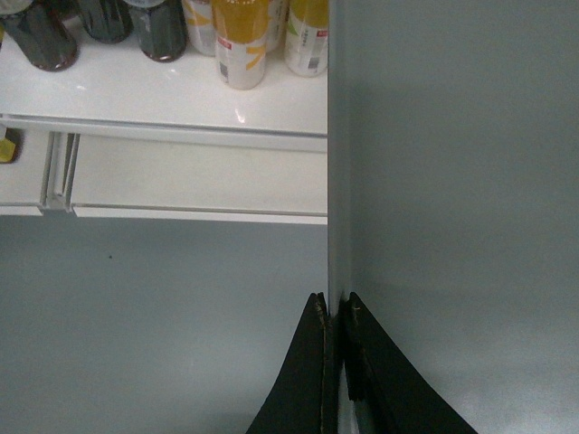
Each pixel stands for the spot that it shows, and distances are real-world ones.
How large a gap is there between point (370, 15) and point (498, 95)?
5.6cm

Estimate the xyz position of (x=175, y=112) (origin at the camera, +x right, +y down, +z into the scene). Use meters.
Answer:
(-0.163, -0.151, 0.487)

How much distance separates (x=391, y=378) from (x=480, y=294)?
5.6 centimetres

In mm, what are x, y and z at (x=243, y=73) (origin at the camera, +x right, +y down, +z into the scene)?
(-69, -194, 467)

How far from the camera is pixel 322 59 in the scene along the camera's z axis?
17.89 inches

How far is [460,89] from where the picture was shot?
131 mm

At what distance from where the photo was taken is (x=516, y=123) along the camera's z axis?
13.0 cm

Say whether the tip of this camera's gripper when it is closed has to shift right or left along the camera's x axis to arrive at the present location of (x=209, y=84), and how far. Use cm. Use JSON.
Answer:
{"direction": "left", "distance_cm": 12.8}

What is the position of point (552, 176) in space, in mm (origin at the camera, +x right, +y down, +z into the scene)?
(88, -17, 125)

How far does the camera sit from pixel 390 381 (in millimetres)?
68

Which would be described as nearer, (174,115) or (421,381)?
(421,381)

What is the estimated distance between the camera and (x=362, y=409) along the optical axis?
8.0 centimetres

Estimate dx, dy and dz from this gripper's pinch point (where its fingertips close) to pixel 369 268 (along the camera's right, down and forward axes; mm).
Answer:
(13, -9, 11)

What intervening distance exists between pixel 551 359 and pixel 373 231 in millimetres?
64

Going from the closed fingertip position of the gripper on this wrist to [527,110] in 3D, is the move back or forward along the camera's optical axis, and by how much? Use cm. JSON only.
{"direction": "forward", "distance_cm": 3.1}

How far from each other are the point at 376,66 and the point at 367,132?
2.5cm

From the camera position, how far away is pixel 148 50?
1.492 feet

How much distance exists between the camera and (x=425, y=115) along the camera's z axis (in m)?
0.125

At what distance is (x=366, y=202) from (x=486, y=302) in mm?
46

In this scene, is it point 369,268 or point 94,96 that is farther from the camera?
point 94,96

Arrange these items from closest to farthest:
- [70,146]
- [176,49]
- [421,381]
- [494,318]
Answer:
[421,381], [494,318], [176,49], [70,146]

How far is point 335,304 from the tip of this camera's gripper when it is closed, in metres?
0.010

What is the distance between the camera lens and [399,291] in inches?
4.32

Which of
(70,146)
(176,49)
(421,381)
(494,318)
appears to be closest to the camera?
(421,381)

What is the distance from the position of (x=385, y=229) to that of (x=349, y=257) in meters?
0.015

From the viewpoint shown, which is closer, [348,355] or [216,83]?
[348,355]

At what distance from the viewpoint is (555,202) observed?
0.124 m
